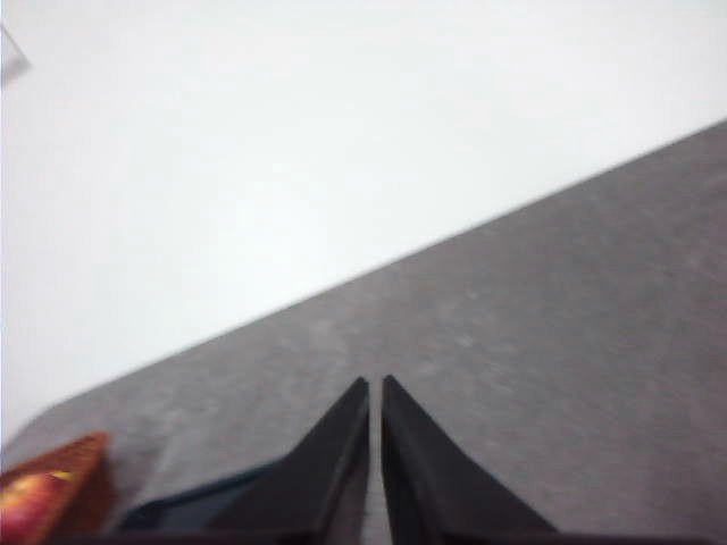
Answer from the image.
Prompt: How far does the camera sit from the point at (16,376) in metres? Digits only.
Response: 0.899

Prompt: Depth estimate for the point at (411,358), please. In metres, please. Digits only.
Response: 0.516

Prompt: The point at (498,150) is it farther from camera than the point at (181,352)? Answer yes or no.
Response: no

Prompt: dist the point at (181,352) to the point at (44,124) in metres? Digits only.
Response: 0.393

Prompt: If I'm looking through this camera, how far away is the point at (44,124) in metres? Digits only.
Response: 0.710

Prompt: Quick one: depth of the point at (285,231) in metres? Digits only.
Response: 0.766

